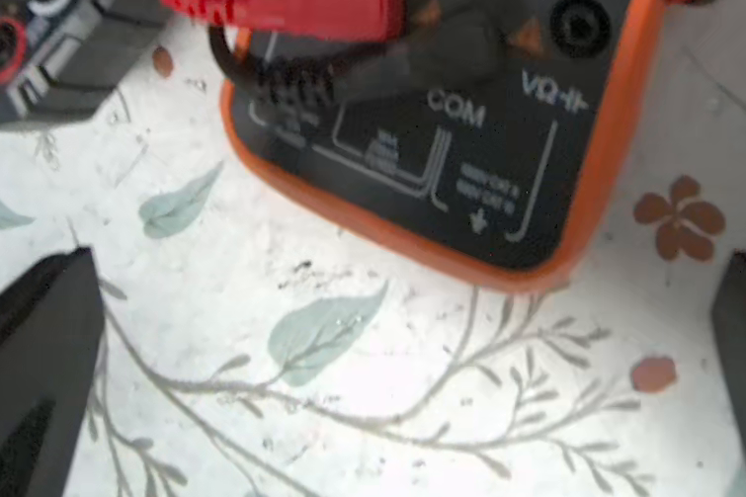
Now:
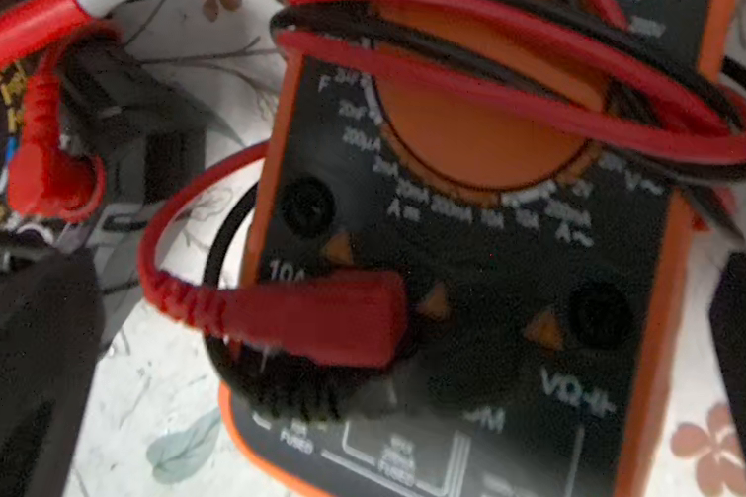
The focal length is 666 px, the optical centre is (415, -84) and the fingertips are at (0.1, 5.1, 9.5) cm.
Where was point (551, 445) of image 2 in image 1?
[526, 138]
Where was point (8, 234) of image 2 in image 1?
out of view
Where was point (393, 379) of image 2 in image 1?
[387, 59]
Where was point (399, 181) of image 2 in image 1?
out of view
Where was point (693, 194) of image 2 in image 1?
out of view
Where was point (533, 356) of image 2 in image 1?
[515, 59]
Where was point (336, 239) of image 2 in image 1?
out of view
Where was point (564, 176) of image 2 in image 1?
out of view
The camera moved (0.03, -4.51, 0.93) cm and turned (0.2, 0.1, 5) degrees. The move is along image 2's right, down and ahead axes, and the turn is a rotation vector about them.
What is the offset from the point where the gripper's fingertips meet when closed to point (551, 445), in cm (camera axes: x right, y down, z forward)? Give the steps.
Same point in image 1: (526, 138)
Lens distortion: small
Without the rotation = (526, 138) rotated by (-0.2, -0.1, -5) degrees = (544, 130)
Parallax in y = 130 − 445 = -315 px
Pixels from centre = 130 − (-84) = 214 px
Depth = (focal length × move down − pixels from centre × move ahead) / parallax = (666 × (-4.51) − 214 × 0.93) / (-315) = (-3003.66 − 199.02) / (-315) = -3202.68 / (-315) = 10.2 cm
Right of the camera ≈ 2.1 cm
Down from the camera ≈ 7.6 cm
From the fingertips = (right, down, depth) − fingertips = (2.1, 7.6, 10.2) − (0.1, 5.1, 9.5) = (2.0, 2.5, 0.7) cm
Would closing now pinch that exact spot? no
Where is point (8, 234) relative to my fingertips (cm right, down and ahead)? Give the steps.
Same point in image 1: out of view, so can't triangulate
Depth by eye ≈ 13.4 cm
Right of the camera ≈ -8.2 cm
Down from the camera ≈ 6.0 cm
From the fingertips = (right, down, depth) − fingertips = (-8.2, 6.0, 13.4) − (0.1, 5.1, 9.5) = (-8.3, 0.9, 3.9) cm
Would closing now pinch that exact spot? no
